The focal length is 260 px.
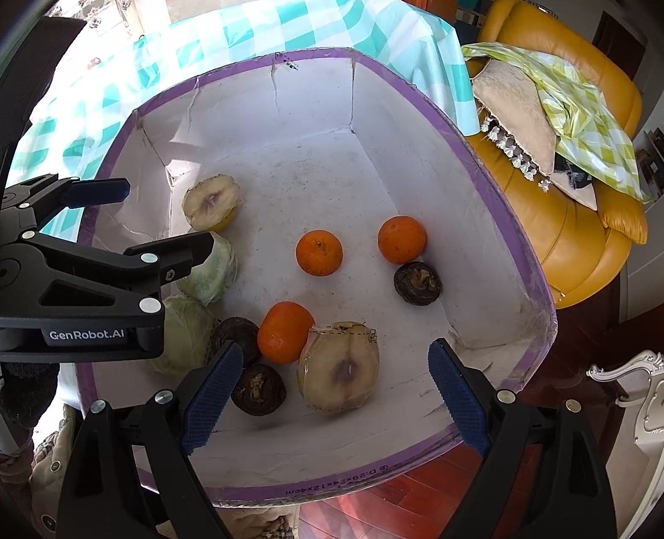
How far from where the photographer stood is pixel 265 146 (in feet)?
0.938

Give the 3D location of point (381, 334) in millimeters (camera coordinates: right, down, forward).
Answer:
(40, 52, 203)

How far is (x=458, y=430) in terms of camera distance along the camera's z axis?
0.073 meters

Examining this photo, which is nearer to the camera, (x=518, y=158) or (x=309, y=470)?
(x=309, y=470)

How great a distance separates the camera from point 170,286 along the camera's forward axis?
22.0cm

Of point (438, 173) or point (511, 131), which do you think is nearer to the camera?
point (438, 173)

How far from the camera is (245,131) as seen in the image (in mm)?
264

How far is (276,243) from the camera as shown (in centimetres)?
23.6

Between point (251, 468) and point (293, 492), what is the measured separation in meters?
0.040

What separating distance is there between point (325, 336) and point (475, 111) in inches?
14.12

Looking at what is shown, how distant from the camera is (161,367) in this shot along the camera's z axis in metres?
0.150

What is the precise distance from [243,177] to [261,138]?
0.058 metres

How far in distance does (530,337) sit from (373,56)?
34.3 centimetres

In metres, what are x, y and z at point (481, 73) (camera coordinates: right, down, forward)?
(0.396, -0.530, 0.462)

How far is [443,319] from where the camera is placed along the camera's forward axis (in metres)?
0.206

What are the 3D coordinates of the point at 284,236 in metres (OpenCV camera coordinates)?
(-0.045, -0.031, 0.239)

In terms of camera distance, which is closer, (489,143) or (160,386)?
(160,386)

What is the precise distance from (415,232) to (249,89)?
0.743 feet

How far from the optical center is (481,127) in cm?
53.6

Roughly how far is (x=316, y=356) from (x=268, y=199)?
173 millimetres

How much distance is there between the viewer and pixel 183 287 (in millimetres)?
190

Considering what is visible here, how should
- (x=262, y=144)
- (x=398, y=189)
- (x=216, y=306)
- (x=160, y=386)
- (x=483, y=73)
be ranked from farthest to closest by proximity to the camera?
(x=483, y=73) > (x=262, y=144) > (x=398, y=189) > (x=216, y=306) > (x=160, y=386)

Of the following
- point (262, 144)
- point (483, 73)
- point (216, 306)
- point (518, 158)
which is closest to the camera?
point (216, 306)
